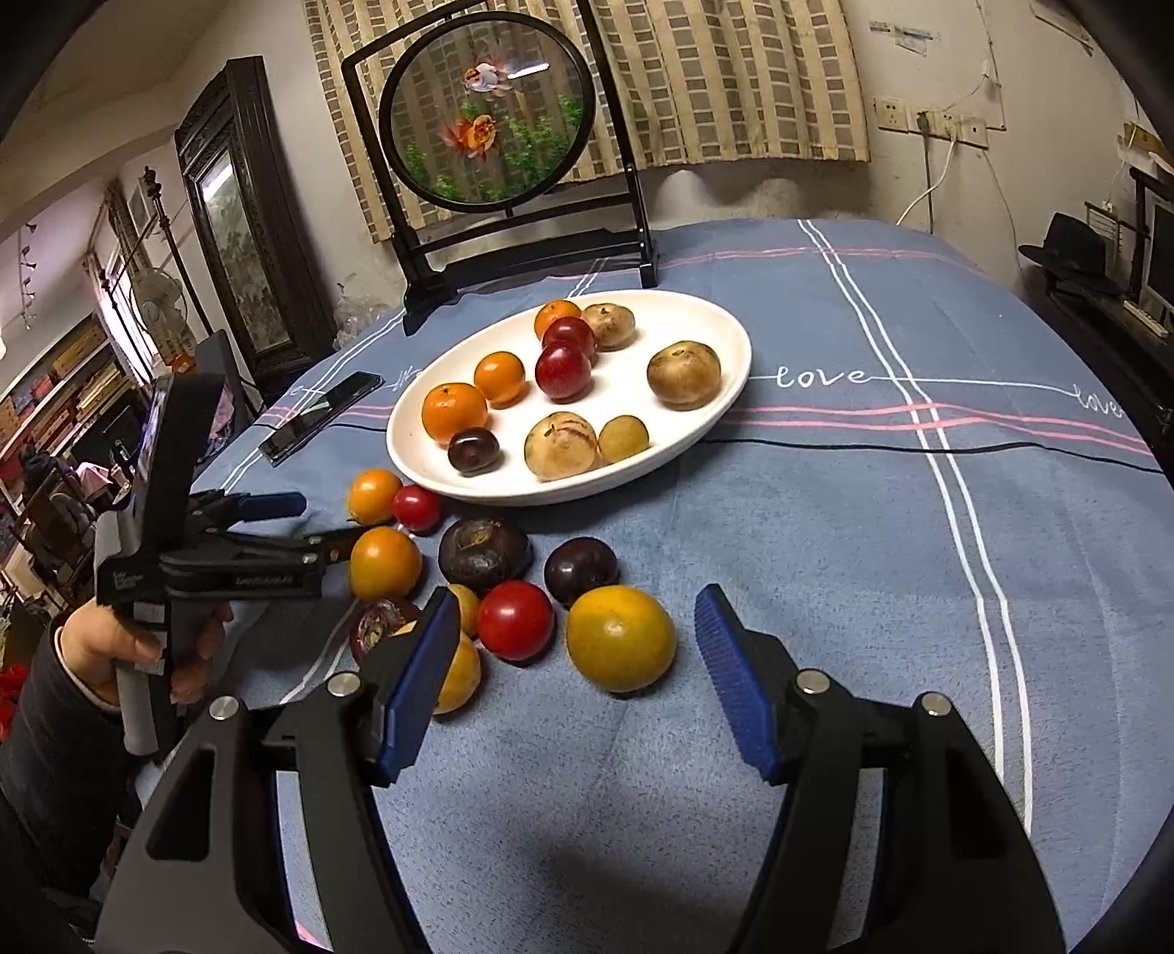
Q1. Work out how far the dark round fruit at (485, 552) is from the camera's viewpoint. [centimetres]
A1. 20.0

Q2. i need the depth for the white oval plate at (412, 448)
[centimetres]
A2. 29.1

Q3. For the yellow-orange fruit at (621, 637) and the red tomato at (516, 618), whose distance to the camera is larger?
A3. red tomato

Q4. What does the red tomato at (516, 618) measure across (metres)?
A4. 0.033

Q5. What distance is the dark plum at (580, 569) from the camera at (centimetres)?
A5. 18.3

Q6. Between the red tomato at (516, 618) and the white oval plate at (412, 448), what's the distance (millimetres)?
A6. 170

